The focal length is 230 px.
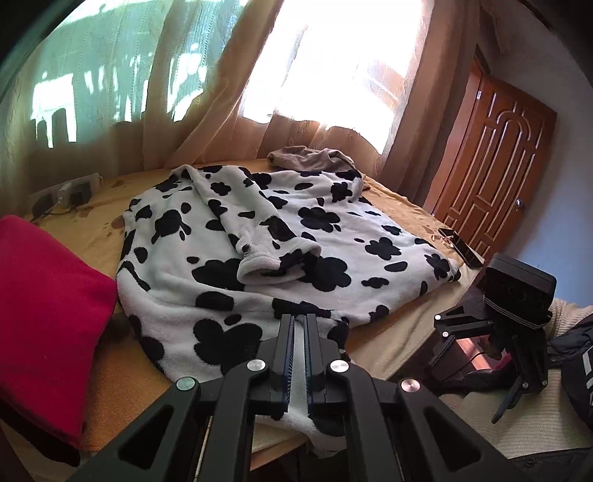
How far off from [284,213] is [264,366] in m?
0.37

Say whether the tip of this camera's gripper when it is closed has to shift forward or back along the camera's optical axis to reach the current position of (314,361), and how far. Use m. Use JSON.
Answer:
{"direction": "back", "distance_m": 0.051}

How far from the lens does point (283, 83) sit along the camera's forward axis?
519mm

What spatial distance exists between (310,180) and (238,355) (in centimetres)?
43.7

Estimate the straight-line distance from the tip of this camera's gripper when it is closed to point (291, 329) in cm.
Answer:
2.7

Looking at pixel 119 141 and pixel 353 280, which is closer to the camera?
pixel 353 280

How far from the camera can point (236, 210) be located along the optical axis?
37.8cm

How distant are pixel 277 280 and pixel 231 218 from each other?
0.14m

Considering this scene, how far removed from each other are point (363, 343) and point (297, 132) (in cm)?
71.9

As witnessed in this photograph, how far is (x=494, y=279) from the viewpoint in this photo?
181 millimetres

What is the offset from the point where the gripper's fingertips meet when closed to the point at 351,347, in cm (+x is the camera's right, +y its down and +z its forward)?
(6.0, 6.3, 11.1)

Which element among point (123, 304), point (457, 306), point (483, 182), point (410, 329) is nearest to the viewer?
point (123, 304)

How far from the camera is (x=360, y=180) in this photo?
569mm

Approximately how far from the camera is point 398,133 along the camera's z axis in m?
0.86

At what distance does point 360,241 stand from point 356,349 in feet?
0.72

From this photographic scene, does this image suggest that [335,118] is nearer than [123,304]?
No

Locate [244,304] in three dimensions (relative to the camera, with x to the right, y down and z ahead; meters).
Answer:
(-0.057, 0.044, 0.230)

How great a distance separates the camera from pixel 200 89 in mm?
417

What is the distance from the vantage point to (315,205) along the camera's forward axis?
462 mm

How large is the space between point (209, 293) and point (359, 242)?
28.1 centimetres

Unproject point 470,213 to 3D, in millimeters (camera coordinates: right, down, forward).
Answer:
(1606, -455, 1663)

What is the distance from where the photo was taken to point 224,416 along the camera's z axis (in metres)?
0.05

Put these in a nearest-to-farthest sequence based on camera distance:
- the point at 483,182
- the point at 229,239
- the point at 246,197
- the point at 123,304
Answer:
the point at 123,304 → the point at 229,239 → the point at 246,197 → the point at 483,182

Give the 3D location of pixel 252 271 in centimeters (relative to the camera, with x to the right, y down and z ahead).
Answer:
(-5.5, 1.1, 26.2)

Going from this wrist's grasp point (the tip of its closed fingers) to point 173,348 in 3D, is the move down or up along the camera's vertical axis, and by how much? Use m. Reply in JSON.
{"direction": "down", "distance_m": 0.044}

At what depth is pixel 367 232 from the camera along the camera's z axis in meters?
0.43

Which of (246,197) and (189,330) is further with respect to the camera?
(246,197)
